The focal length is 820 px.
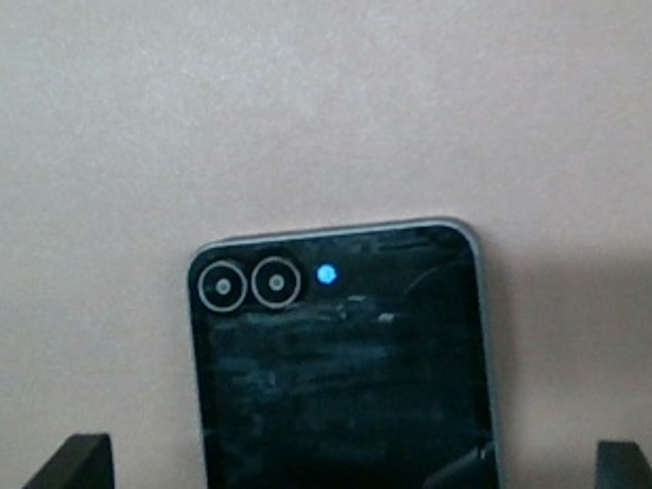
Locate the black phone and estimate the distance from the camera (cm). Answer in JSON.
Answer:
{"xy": [346, 401], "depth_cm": 20.3}

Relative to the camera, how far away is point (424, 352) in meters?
0.198

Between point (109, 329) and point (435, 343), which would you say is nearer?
point (435, 343)

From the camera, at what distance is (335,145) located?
0.210 meters

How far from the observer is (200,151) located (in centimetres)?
21.8

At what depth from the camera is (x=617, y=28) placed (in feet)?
0.628

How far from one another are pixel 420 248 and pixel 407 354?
0.026 meters

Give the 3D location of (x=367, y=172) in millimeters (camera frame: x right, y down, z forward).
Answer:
(11, -18, 208)

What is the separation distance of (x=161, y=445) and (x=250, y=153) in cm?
8.1

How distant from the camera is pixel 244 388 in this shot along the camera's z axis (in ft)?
0.681

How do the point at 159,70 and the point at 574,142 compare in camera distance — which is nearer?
the point at 574,142

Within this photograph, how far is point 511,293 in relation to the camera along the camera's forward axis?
20.3 centimetres

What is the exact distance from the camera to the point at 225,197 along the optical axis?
21.7cm

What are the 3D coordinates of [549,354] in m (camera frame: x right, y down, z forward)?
(0.056, 0.027, 0.202)

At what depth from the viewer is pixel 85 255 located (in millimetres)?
227

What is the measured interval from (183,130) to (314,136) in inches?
1.39
